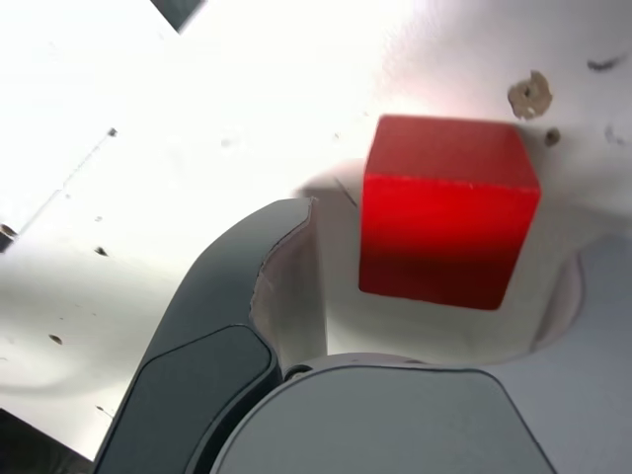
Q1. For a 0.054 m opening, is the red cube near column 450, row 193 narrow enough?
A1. yes

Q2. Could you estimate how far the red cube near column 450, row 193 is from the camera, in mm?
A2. Roughly 89 mm.

